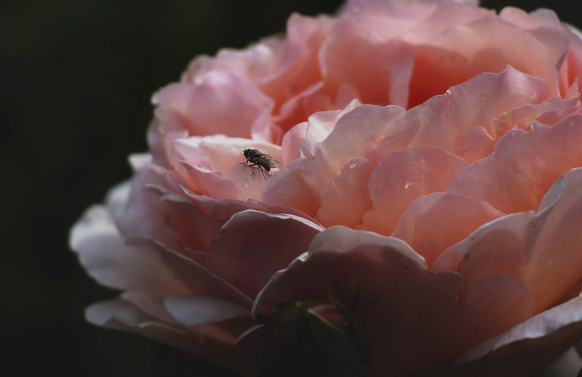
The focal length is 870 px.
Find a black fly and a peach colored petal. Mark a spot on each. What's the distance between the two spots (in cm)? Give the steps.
Black fly: pixel (261, 161), depth ≈ 14.3 cm
Peach colored petal: pixel (460, 113), depth ≈ 13.3 cm
Gap across the image ≈ 3.2 cm
Depth gap = 14.3 - 13.3 = 1.0 cm
Straight-line distance = sqrt(gap across the image^2 + depth gap^2) = sqrt(3.2^2 + 1.0^2) = 3.4 cm
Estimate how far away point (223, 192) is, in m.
0.14
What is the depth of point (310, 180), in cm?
13.3
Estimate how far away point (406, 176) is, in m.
0.13
